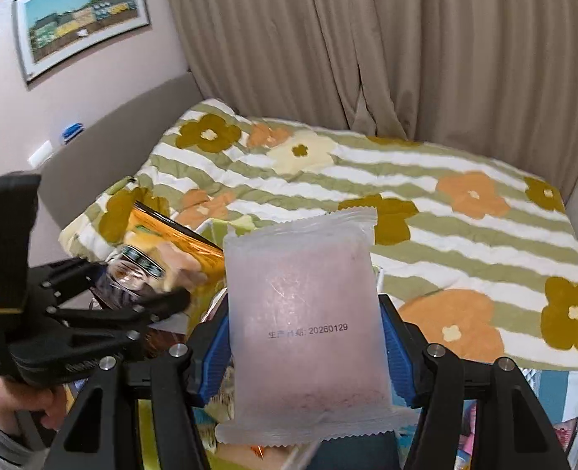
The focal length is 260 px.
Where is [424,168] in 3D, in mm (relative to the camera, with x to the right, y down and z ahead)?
(490, -246, 826)

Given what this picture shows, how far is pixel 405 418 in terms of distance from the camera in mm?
73

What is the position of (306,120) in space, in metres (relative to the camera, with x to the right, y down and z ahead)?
(0.091, -0.621, 1.301)

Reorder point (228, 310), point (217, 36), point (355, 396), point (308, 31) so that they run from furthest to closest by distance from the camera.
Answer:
point (217, 36)
point (308, 31)
point (228, 310)
point (355, 396)

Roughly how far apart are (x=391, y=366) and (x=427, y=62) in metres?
1.168

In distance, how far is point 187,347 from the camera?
77 mm

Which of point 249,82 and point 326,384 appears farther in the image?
point 249,82

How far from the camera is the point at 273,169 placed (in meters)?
0.955

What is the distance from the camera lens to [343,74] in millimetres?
968

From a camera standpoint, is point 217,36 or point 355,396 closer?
point 355,396

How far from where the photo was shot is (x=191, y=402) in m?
0.062

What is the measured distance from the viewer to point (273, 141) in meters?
1.094

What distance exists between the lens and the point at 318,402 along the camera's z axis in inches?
3.24

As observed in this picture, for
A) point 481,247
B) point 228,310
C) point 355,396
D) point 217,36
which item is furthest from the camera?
point 217,36

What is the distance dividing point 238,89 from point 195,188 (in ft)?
2.408

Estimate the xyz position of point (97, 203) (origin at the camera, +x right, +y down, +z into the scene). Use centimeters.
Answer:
(-74.2, -12.1, 78.9)

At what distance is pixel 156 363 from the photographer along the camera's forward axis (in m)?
0.067

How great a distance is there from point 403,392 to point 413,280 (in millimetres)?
548

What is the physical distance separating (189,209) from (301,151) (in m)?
0.479

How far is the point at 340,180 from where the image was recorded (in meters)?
0.874

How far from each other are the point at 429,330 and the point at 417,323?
3.1 cm

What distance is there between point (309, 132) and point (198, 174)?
50.1 cm

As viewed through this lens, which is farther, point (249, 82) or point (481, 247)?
point (249, 82)
